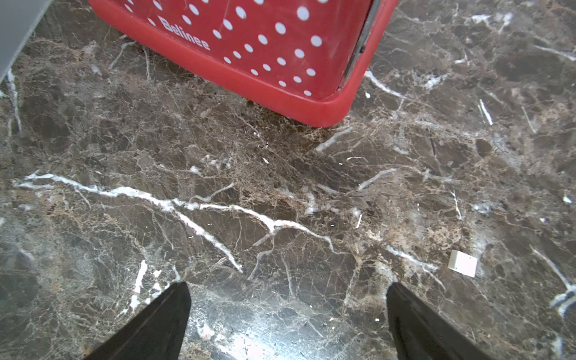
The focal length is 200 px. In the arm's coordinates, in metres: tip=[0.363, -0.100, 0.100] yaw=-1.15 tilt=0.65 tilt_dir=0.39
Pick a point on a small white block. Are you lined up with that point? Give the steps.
Small white block: pixel (462, 263)
Spot straight below the gripper: (283, 257)
Error right in the picture ≈ 0.155 m
Error up in the picture ≈ -0.004 m
Picture right, in the arm's axes = (cos(yaw), sin(yaw)) = (cos(-1.15), sin(-1.15)) = (0.408, -0.913)
Picture up, in the arm's axes = (-sin(yaw), cos(yaw)) = (0.913, 0.408)
Move = error right * picture right + error up * picture up = 0.155 * (0.408, -0.913) + (-0.004) * (0.913, 0.408) = (0.060, -0.143) m
New position = tip + move = (0.363, -0.100) + (0.060, -0.143) = (0.423, -0.243) m
Distance to move = sqrt(0.060^2 + (-0.143)^2) = 0.155 m
Lined up (within 0.02 m)? 0.155 >= 0.02, so no
